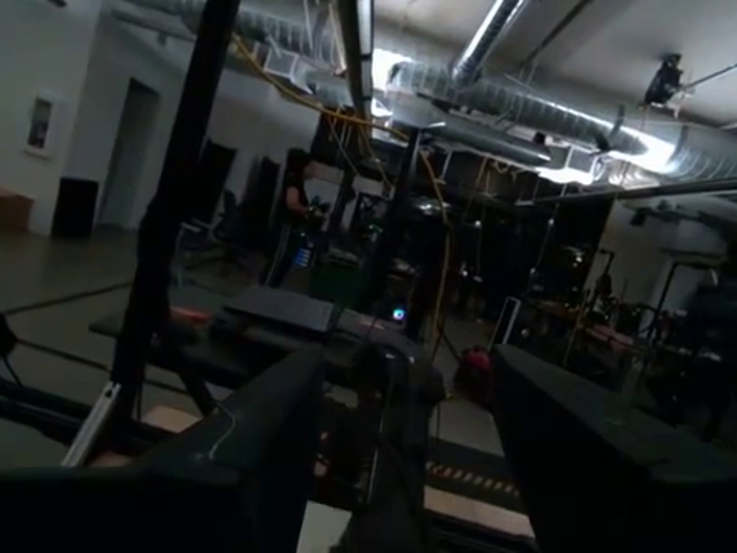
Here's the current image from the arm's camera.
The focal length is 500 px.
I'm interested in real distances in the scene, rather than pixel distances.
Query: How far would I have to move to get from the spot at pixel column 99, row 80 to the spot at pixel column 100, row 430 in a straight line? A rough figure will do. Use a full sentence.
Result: The straight-line distance between the spot at pixel column 99, row 80 and the spot at pixel column 100, row 430 is 19 feet.
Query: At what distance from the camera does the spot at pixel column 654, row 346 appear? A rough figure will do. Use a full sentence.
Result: The estimated depth of the spot at pixel column 654, row 346 from the camera is 16 feet.
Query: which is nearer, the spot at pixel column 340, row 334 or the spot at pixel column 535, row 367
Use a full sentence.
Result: Between the spot at pixel column 535, row 367 and the spot at pixel column 340, row 334, the nearer to the camera turns out to be the spot at pixel column 535, row 367.
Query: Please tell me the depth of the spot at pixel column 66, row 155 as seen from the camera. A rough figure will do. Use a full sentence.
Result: From the lens, the spot at pixel column 66, row 155 is about 18 feet away.
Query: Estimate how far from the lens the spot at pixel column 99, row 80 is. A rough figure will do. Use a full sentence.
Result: The distance from the camera to the spot at pixel column 99, row 80 is 18 feet.
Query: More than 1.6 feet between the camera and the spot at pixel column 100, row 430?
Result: yes
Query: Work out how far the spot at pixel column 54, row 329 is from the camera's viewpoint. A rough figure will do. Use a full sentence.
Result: The spot at pixel column 54, row 329 has a depth from the camera of 11 feet.
